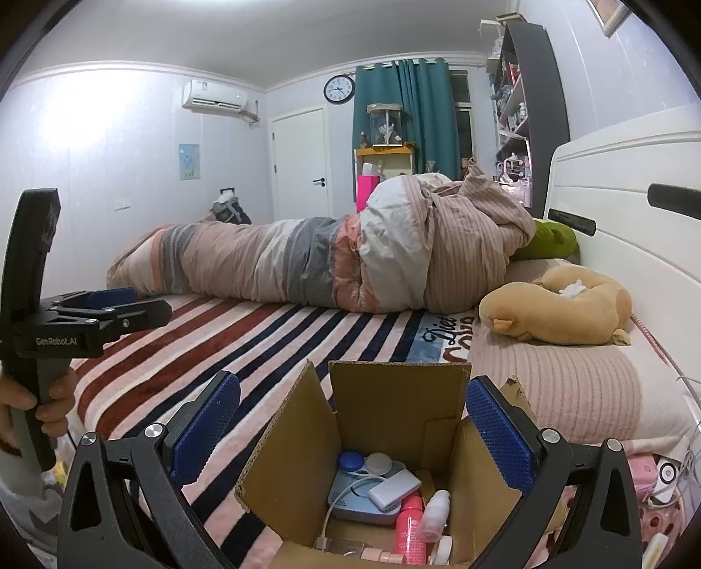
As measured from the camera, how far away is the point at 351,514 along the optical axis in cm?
21.9

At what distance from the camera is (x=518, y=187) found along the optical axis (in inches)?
48.41

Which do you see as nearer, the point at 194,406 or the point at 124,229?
the point at 194,406

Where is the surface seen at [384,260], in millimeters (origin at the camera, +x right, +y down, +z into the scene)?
(80, -89, 624)

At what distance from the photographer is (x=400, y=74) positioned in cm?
219.3

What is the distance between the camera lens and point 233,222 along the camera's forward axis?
2.415m

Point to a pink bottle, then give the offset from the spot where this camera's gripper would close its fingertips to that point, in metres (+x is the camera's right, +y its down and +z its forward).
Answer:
[409, 524], offset (0.057, 0.186, 0.062)

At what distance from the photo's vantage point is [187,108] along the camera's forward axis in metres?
1.965

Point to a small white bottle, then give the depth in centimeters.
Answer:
(436, 515), 18.5 centimeters

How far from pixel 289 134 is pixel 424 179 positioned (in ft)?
7.227

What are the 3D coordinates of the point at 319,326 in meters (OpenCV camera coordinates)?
(-0.080, 0.072, 0.691)

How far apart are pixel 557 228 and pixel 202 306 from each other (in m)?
1.199

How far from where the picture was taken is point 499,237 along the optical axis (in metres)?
0.561

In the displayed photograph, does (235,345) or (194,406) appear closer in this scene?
(194,406)

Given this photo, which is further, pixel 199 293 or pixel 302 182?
pixel 302 182

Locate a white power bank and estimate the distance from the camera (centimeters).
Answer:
(394, 490), 22.6 centimeters

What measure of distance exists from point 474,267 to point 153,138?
290.6 centimetres

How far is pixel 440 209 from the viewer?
0.598 meters

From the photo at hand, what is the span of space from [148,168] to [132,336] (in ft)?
7.290

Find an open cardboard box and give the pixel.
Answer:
[398, 396]

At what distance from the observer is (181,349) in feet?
1.877
